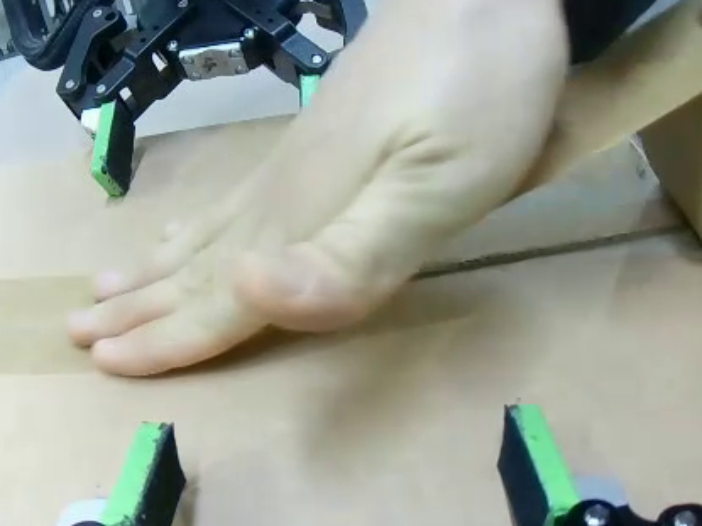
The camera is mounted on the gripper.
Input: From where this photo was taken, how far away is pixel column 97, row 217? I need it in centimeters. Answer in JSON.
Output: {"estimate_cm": 26.1}
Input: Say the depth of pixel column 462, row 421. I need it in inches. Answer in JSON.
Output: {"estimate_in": 6.5}
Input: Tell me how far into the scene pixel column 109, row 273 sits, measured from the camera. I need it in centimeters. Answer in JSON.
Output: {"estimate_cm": 22.4}
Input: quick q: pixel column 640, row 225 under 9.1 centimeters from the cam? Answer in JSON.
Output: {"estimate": false}
